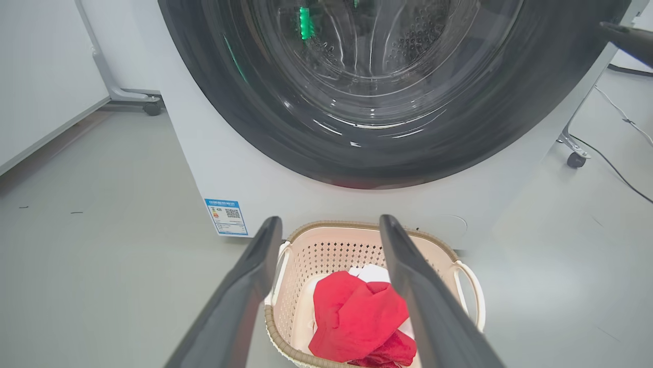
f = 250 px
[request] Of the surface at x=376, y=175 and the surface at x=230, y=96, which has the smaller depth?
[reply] The surface at x=230, y=96
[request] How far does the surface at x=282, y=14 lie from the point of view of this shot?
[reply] Approx. 0.301 m
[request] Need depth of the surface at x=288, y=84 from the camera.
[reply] Approx. 0.339 m
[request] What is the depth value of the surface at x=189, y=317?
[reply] Approx. 0.389 m
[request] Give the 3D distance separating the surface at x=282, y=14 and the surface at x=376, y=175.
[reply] Approx. 0.242 m
